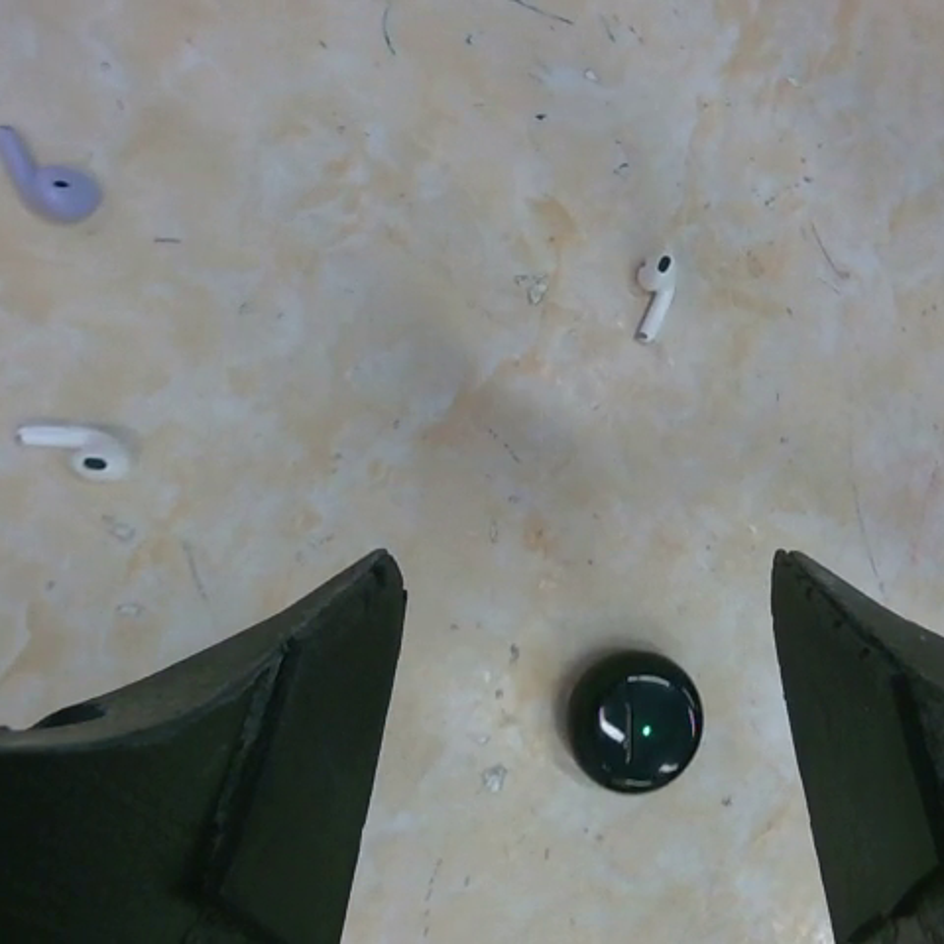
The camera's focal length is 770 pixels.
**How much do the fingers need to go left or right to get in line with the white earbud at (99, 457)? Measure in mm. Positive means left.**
+148

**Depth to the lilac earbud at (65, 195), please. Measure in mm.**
226

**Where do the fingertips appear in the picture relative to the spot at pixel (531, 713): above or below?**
above

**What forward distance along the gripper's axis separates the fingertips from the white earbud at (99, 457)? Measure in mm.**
69

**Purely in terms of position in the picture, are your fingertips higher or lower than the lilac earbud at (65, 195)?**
lower

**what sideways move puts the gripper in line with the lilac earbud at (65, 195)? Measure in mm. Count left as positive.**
+156

